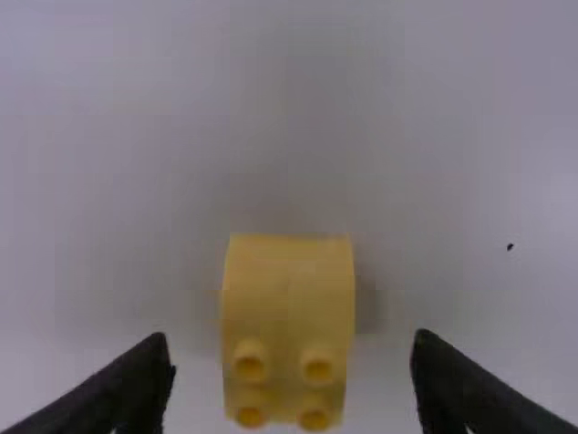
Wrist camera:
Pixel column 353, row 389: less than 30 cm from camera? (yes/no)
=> yes
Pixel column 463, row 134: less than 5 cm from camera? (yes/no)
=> no
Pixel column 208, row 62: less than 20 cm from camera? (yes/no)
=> yes
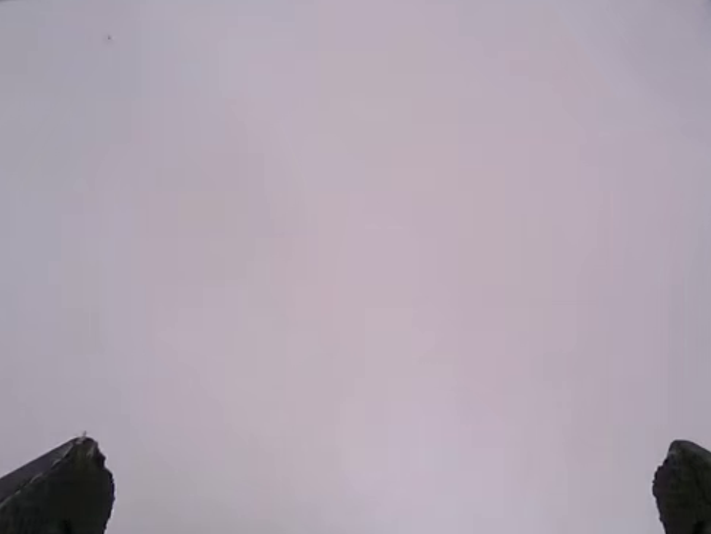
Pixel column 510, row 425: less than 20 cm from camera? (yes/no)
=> no
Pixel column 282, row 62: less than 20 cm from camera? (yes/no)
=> no
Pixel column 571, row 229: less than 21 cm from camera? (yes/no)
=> no
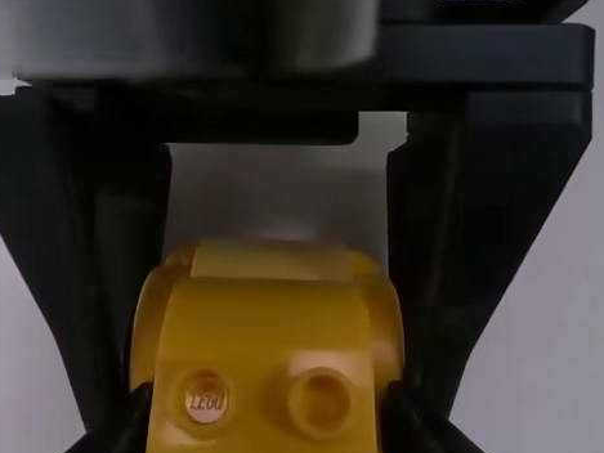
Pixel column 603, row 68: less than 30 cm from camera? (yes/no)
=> yes
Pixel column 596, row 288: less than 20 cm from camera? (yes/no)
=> yes
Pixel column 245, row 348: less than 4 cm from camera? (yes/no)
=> no
